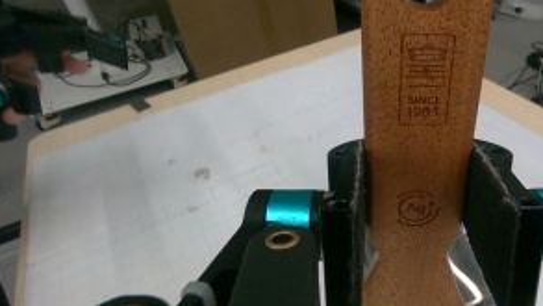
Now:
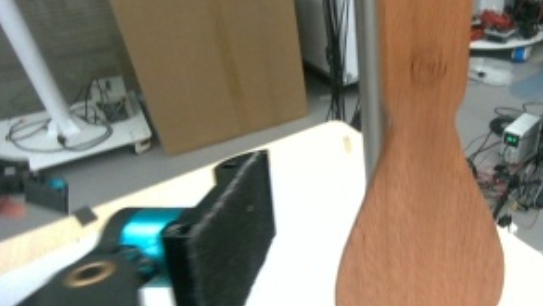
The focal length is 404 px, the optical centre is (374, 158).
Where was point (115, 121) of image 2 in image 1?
[153, 58]
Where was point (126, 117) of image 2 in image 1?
[164, 55]
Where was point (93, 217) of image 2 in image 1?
[147, 106]
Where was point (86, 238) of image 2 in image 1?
[142, 119]
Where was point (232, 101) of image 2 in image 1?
[264, 36]
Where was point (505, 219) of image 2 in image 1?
hidden
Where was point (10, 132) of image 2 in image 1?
hidden
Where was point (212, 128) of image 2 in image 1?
[245, 64]
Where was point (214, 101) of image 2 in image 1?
[246, 36]
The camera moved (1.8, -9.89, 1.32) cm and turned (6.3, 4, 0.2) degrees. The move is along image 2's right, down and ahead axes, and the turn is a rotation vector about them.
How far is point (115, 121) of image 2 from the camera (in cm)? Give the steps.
In image 1: (153, 58)
Lens distortion: small
Without the rotation = (153, 58) rotated by (-6.3, -4, -0.2) degrees = (120, 102)
Shift in y = 102 - 121 = -19 px
Pixels from centre = 102 - 158 = -56 px
Depth = (focal length * move down - pixels from centre * move ahead) / shift = (404 * (-9.89) - (-56) * 1.32) / (-19) = (-3995.56 - (-73.92)) / (-19) = -3921.64 / (-19) = 206.4 cm
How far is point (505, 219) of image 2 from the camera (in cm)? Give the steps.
In image 1: hidden, so can't triangulate
Depth: about 148.2 cm
